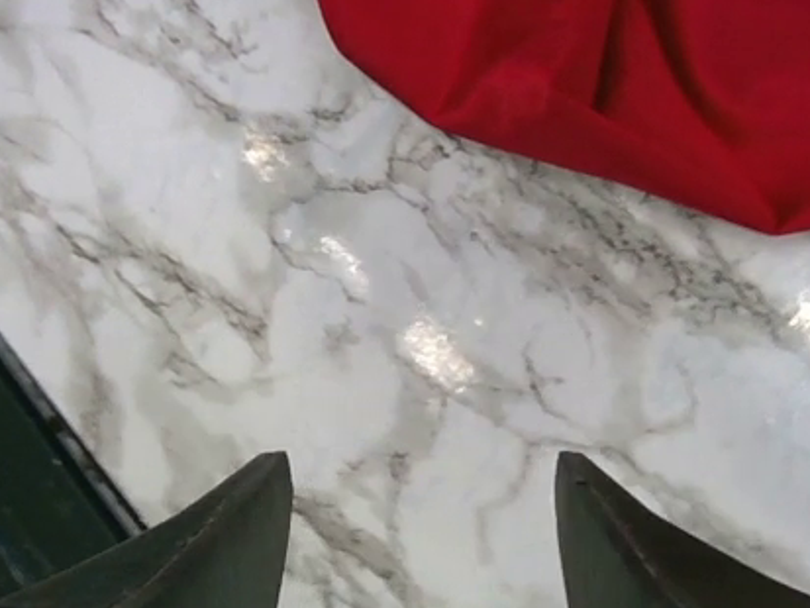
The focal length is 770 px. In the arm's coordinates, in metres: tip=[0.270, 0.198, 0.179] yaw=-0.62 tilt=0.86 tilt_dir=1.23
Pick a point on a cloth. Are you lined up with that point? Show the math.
Cloth: pixel (775, 61)
Where the gripper would land if lowered vertically: (564, 395)
Gap right in the image ≈ 0.076 m
Gap up in the image ≈ 0.119 m
Image right, in the arm's axes = (cos(yaw), sin(yaw)) = (cos(-0.62), sin(-0.62)) = (0.814, -0.581)
Image up, in the arm's axes = (-sin(yaw), cos(yaw)) = (0.581, 0.814)
Move = gap right · image right + gap up · image up = 0.076 · (0.814, -0.581) + 0.119 · (0.581, 0.814) = (0.131, 0.053) m
Goal = tip + move = (0.270, 0.198) + (0.131, 0.053) = (0.401, 0.251) m
Distance to move = √(0.131² + 0.053²) = 0.141 m
Lined up (within 0.02 m)? 0.141 ≥ 0.02, so no
